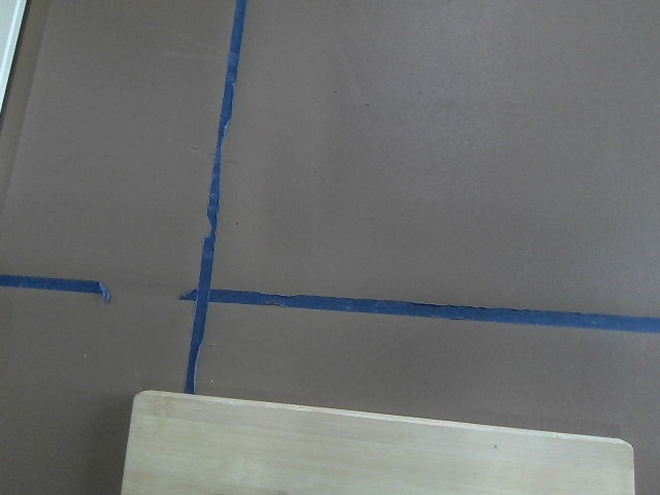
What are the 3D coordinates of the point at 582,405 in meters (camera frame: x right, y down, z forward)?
(0.166, 0.106, 0.315)

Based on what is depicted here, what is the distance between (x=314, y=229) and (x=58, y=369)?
0.773ft

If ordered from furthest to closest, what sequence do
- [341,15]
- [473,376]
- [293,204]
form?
[341,15], [293,204], [473,376]

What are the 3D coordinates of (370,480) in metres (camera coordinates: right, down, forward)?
(0.026, 0.155, 0.315)

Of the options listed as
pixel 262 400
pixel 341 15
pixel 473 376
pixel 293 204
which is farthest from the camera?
pixel 341 15

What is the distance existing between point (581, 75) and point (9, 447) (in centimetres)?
53.0

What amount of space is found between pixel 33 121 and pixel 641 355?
0.526 meters

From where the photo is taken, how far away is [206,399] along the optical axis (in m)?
0.344

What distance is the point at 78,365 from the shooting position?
1.250 ft

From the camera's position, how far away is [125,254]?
393 mm

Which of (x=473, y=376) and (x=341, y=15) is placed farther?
(x=341, y=15)

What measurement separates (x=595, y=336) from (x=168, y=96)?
0.384m

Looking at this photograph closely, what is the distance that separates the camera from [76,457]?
1.202 ft

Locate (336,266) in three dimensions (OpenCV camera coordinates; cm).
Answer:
(0.4, 1.6, 36.1)

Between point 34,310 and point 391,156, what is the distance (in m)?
0.320

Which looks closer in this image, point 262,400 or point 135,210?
point 262,400

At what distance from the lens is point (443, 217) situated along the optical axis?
0.355 meters

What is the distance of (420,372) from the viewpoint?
1.103 feet

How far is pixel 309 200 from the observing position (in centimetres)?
37.5

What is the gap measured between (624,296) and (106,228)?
39.8 cm

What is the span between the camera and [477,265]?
13.54 inches

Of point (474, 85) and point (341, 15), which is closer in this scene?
point (474, 85)

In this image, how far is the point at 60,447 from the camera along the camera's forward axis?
1.215ft
